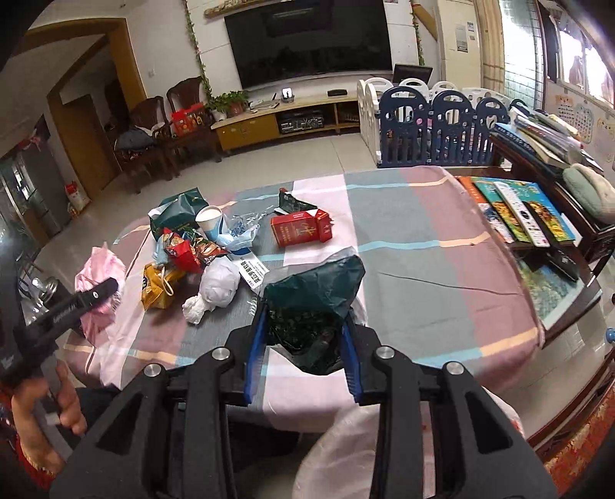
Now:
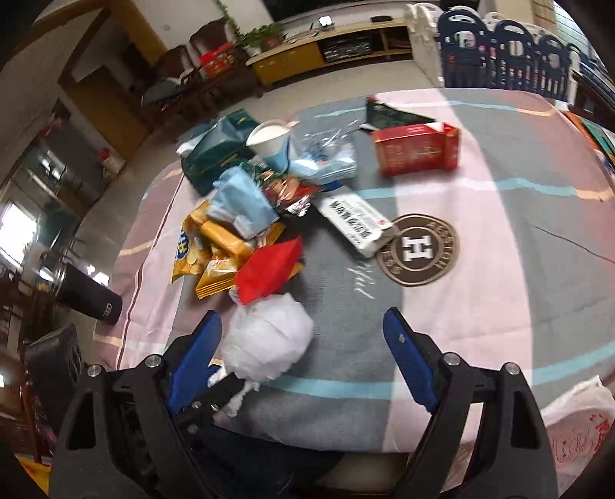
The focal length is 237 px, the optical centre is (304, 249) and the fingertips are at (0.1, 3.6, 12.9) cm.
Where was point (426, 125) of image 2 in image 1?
[307, 211]
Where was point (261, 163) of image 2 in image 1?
[202, 234]
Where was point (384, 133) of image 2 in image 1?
[277, 218]
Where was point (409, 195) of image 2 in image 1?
[291, 258]
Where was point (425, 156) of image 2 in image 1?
[305, 233]
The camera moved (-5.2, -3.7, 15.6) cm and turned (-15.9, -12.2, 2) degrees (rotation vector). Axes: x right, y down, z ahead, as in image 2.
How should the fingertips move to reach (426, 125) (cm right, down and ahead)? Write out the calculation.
In image 1: (307, 211)
Lens distortion: too large to triangulate
Estimated depth ≈ 20.9 cm
Right of the camera ≈ 13.3 cm
Down from the camera ≈ -13.6 cm
Offset = (right, down, depth) - fingertips = (13.3, -13.6, 20.9) - (0.1, 3.6, 12.9) = (13.2, -17.2, 8.0) cm
Would closing now pinch that exact spot? no
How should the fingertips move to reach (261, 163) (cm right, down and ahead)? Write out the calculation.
In image 1: (202, 234)
Lens distortion: small
Corrected for the turn = (202, 234) rotated by (15.9, 12.2, -2) degrees = (252, 171)
Disparity in x = 252 - 261 = -9 px, too small to triangulate
Estimated depth ≈ 25.6 cm
Right of the camera ≈ -5.0 cm
Down from the camera ≈ -9.8 cm
Offset = (right, down, depth) - fingertips = (-5.0, -9.8, 25.6) - (0.1, 3.6, 12.9) = (-5.1, -13.4, 12.7) cm
Would closing now pinch that exact spot? no
